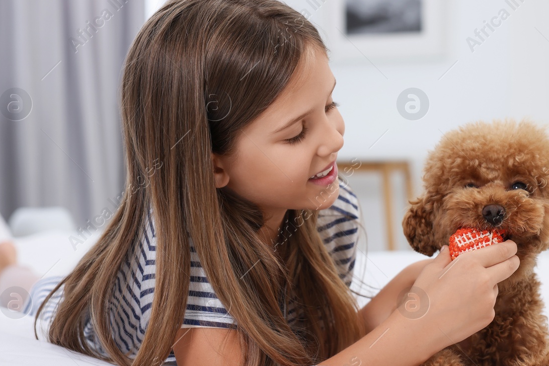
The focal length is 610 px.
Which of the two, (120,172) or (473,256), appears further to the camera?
(120,172)

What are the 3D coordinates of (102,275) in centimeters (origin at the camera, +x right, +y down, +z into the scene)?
(-28, 15, 101)

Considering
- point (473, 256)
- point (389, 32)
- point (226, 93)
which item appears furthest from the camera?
point (389, 32)

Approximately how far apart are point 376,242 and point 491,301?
3.03 metres

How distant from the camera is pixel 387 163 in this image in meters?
3.36

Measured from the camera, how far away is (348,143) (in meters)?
3.80

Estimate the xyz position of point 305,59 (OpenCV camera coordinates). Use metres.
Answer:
(0.05, -0.20, 0.97)

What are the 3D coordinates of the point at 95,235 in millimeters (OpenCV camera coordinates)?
(-625, 184, 2171)

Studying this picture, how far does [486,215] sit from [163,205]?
1.59ft

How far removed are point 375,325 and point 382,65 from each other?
2794 millimetres

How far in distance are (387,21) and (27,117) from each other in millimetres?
2120

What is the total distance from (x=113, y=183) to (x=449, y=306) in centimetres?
316

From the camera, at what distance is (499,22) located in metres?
3.41

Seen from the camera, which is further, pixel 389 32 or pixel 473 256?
pixel 389 32

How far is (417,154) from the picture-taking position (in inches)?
143

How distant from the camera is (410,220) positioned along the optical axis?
903 mm

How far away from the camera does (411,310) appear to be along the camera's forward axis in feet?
2.78

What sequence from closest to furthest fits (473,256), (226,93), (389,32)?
(473,256) → (226,93) → (389,32)

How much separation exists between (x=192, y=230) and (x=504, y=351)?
50cm

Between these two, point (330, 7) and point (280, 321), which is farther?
point (330, 7)

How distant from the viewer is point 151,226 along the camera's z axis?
39.6 inches

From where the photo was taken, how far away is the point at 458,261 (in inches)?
31.7

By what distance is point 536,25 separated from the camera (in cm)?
317
